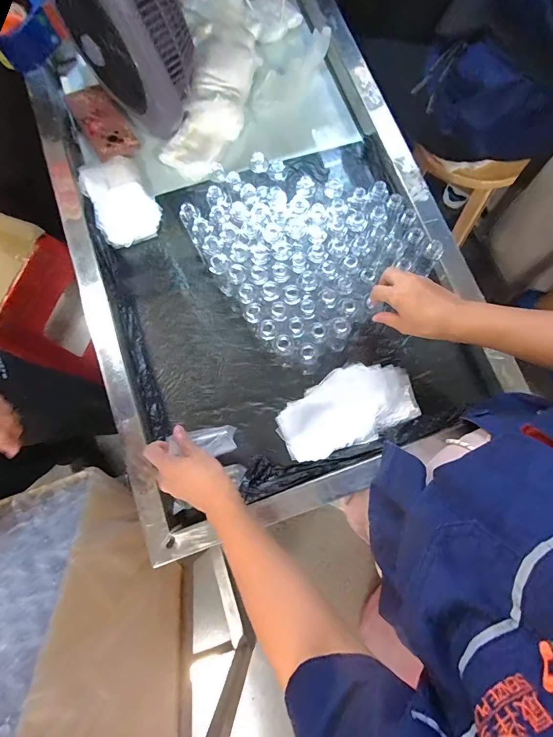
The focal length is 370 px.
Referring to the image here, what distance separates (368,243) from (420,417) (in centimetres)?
28.1

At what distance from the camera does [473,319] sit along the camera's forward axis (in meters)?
0.420

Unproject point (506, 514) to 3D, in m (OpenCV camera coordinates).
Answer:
(0.148, 0.094, 0.231)

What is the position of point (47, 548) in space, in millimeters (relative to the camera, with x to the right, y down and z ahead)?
(-349, 276, 585)

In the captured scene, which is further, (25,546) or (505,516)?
(25,546)

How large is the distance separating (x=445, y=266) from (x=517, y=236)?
71.9 cm

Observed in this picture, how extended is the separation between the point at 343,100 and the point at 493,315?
0.589m

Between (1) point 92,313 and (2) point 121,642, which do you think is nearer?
(2) point 121,642

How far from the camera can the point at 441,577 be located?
215mm

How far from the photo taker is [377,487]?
1.489 feet

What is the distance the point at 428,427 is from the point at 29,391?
753mm

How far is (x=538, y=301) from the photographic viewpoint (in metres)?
1.202

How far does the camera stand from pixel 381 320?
522 mm

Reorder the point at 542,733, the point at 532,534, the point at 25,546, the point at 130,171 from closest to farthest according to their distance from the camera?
the point at 542,733 → the point at 532,534 → the point at 25,546 → the point at 130,171

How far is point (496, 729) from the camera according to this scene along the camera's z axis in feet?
0.534

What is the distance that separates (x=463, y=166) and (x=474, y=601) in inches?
30.75

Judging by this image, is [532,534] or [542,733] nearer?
[542,733]

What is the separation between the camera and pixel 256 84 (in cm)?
74.1

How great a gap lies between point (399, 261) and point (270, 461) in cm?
36.6

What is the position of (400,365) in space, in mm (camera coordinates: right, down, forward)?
(204, -4, 604)

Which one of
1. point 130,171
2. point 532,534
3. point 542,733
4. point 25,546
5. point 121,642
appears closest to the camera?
point 542,733

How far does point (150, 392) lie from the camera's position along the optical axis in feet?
2.013

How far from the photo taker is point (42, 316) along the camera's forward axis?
38.65 inches
